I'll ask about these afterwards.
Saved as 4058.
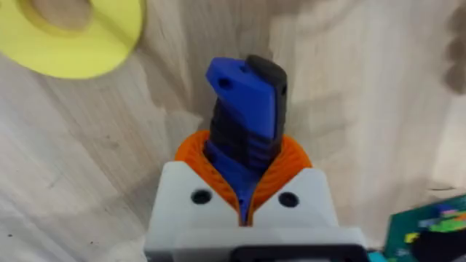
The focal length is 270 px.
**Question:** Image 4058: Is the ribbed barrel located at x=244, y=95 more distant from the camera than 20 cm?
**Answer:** no

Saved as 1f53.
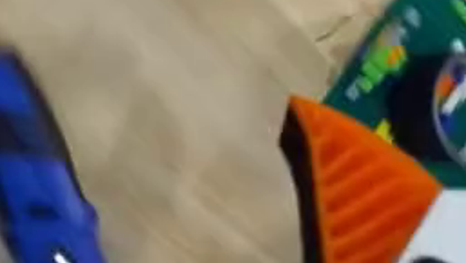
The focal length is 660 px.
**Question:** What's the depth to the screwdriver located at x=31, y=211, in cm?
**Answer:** 34.8

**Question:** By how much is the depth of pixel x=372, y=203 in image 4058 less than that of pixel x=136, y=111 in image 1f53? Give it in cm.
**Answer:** 8.6

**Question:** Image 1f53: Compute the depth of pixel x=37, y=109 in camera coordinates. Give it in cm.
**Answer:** 34.7

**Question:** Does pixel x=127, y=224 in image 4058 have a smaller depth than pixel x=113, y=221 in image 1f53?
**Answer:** yes

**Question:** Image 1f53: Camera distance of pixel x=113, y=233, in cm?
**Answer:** 41.9

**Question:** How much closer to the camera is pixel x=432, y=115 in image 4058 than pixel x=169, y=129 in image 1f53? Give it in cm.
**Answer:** 16.8

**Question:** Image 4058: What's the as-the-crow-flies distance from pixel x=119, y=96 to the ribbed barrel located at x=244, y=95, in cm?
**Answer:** 10.1

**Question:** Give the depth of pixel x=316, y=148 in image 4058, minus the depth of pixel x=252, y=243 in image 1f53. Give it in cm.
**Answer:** -21.7

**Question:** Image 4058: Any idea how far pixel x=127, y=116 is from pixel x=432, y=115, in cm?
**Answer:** 28.8

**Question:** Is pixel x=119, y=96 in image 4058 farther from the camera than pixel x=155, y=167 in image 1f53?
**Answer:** no

